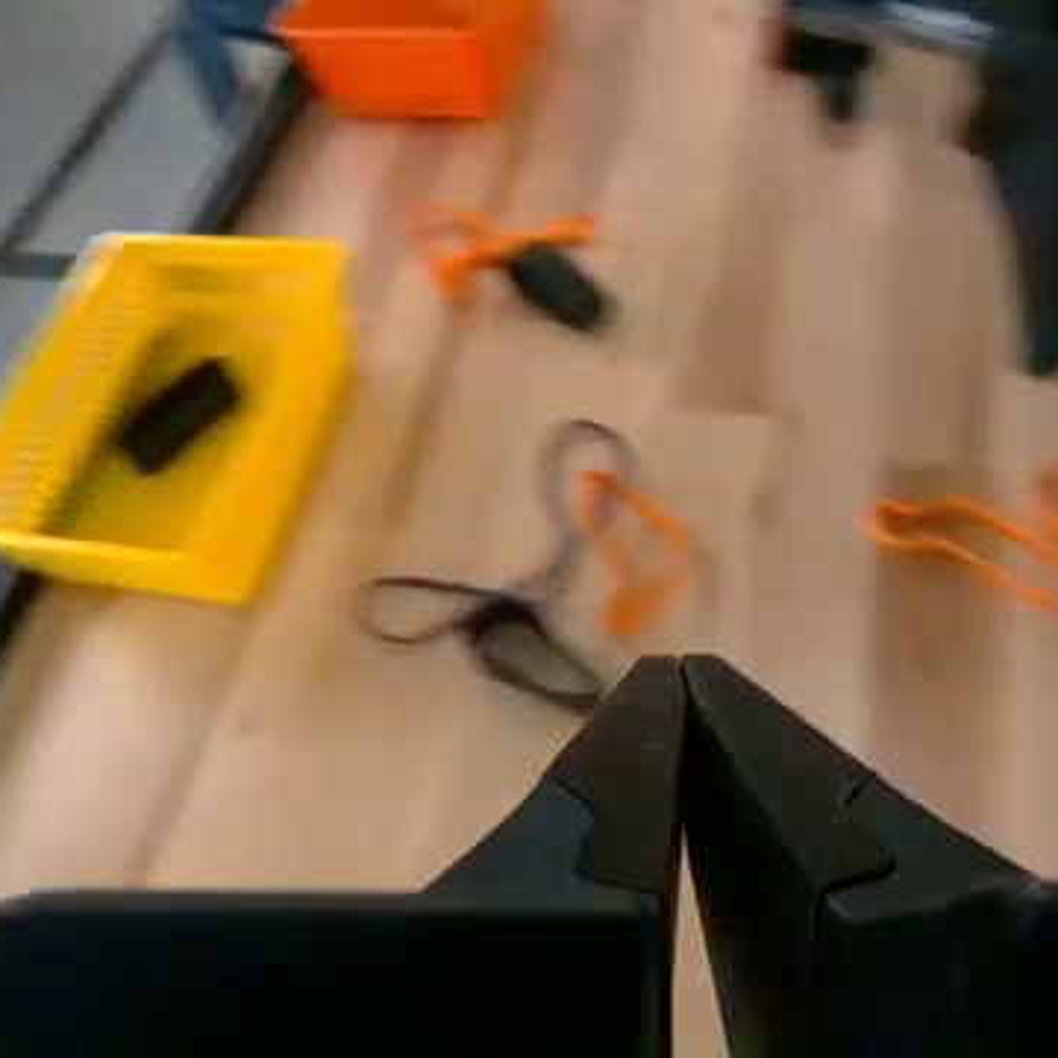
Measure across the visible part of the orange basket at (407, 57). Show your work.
Real span: about 11.6 cm
Edge pixels: (301, 60), (521, 60)
Span in pixels = 521 - 301 = 220 px
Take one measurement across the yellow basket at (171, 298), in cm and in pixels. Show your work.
Real span: about 11.5 cm
Edge pixels: (31, 357), (319, 451)
Span in pixels = sqrt((319 - 31)^2 + (451 - 357)^2) = 303 px
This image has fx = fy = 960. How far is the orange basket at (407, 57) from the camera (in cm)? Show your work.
Distance from the camera = focal length * real span / span in pixels = 960 * 11.6 / 220 = 50.6 cm
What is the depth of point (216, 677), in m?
0.348
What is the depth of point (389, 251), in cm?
46.3
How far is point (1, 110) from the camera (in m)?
2.243
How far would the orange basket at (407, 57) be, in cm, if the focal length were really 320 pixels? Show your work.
Distance from the camera = focal length * real span / span in pixels = 320 * 11.6 / 220 = 16.9 cm
